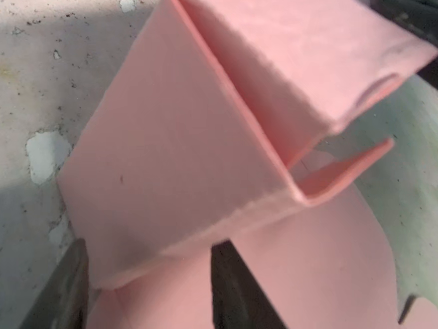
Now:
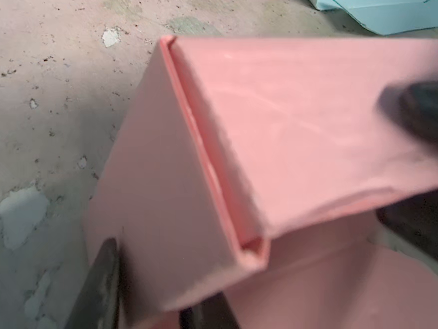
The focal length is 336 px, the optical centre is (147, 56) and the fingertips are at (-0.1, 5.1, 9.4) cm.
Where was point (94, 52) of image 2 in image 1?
[113, 15]
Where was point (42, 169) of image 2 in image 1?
[64, 116]
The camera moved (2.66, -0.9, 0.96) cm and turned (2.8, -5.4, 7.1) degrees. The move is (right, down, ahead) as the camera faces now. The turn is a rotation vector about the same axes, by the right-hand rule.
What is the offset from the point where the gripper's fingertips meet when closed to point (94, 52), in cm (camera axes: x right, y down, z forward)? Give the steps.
Same point in image 1: (113, 15)
Lens distortion: small
Corrected for the turn = (113, 15) rotated by (-2.8, 5.4, -7.1) degrees = (141, 34)
Parallax in x = 141 - 94 = 47 px
Pixels from centre = 141 - 147 = -6 px
Depth = (focal length × move right - pixels from centre × move ahead) / parallax = (336 × 2.66 - (-6) × 0.96) / 47 = (893.76 - (-5.76)) / 47 = 899.52 / 47 = 19.1 cm
Right of the camera = (x - centre x) × depth / focal length = (94 - 147) × 19.1 / 336 = -3.0 cm
Down from the camera = (y - centre y) × depth / focal length = (52 - 56) × 19.1 / 336 = -0.2 cm
Offset = (right, down, depth) - fingertips = (-3.0, -0.2, 19.1) - (-0.1, 5.1, 9.4) = (-2.9, -5.3, 9.7) cm
If I closed now, would that point be between the fingertips? no
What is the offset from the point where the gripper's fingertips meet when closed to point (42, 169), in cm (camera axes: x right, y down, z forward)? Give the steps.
Same point in image 1: (64, 116)
Lens distortion: small
Corrected for the turn = (64, 116) rotated by (-2.8, 5.4, -7.1) degrees = (105, 140)
Parallax in x = 105 - 42 = 63 px
Pixels from centre = 105 - 147 = -42 px
Depth = (focal length × move right - pixels from centre × move ahead) / parallax = (336 × 2.66 - (-42) × 0.96) / 63 = (893.76 - (-40.32)) / 63 = 934.08 / 63 = 14.8 cm
Right of the camera ≈ -4.6 cm
Down from the camera ≈ 4.6 cm
Offset = (right, down, depth) - fingertips = (-4.6, 4.6, 14.8) - (-0.1, 5.1, 9.4) = (-4.5, -0.5, 5.4) cm
If I closed now, would that point be between the fingertips? no
